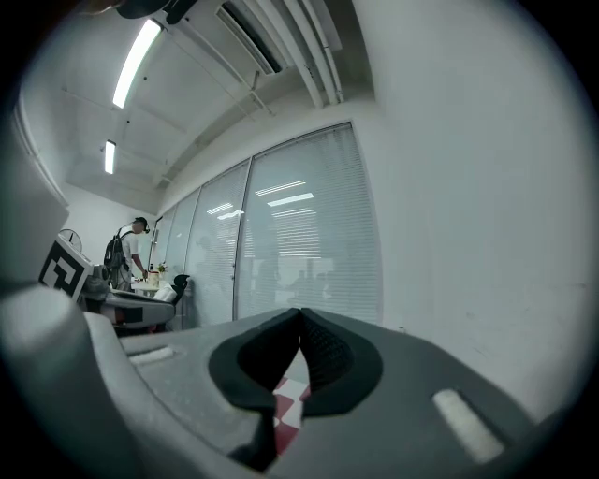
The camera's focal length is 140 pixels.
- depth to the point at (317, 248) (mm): 873
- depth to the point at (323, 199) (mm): 935
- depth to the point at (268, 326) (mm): 77
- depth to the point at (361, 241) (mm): 767
